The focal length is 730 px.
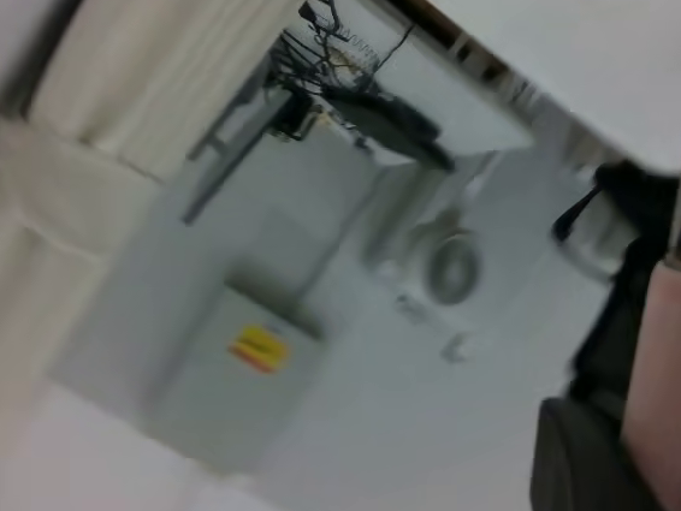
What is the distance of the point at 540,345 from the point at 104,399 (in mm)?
1762

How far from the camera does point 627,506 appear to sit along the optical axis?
9.2 cm

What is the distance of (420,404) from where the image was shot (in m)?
2.96

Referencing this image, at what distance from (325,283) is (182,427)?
833mm

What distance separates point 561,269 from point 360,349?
0.83 metres

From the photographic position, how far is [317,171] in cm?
283.7

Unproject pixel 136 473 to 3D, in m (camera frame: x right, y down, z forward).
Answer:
(-0.841, 0.900, 3.036)

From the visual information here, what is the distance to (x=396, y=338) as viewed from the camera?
9.604ft

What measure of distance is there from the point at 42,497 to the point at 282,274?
137.4 cm

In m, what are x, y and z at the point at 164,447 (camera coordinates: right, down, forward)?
(-0.723, 0.791, 3.014)

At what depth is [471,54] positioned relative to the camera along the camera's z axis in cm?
121.8

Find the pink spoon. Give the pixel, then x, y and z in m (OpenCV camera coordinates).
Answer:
[669,368], at (0.046, 0.016, 0.105)

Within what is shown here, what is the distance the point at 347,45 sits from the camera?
137.1cm

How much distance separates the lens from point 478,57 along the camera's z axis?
1216 mm

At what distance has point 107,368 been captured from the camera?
9.755 ft

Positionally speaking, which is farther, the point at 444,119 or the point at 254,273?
the point at 254,273

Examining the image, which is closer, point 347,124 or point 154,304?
point 347,124

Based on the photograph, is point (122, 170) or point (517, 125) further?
point (517, 125)
